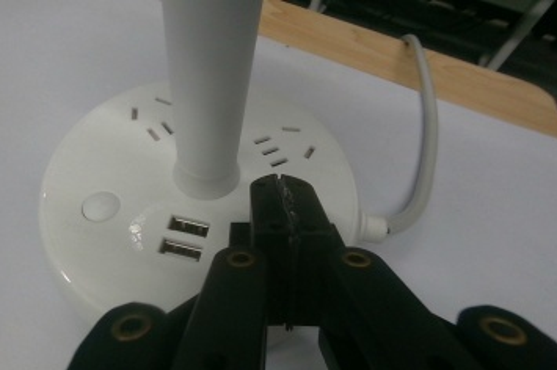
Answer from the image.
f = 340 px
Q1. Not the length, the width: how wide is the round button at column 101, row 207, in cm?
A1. 1.2 centimeters

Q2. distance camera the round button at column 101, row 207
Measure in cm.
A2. 11.3 centimeters

